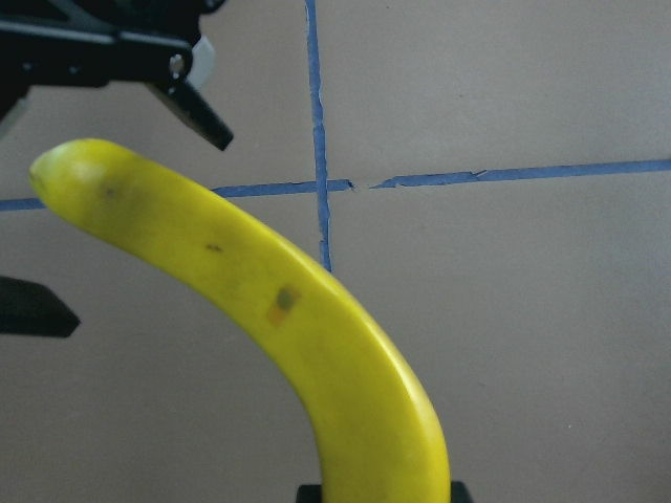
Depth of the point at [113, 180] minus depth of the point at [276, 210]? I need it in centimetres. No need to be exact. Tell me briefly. Something like -24 centimeters.
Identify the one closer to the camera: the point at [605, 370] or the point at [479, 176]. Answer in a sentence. The point at [605, 370] is closer to the camera.
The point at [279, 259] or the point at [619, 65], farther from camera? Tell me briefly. Probably the point at [619, 65].
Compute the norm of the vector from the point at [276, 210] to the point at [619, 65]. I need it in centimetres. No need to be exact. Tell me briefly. Estimated: 33 centimeters.
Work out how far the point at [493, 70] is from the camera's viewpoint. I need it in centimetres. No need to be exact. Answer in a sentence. That's 43 centimeters.
